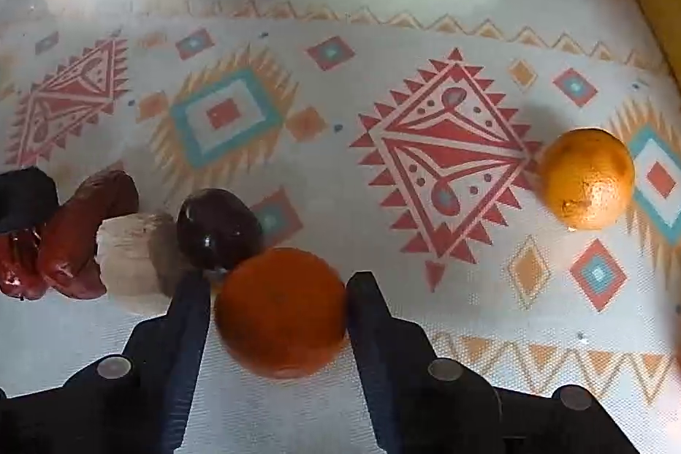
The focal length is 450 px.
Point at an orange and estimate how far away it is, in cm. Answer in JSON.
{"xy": [282, 303], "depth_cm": 10.4}
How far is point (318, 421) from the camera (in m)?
0.109
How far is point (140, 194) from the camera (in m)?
0.169
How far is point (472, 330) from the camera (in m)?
0.117
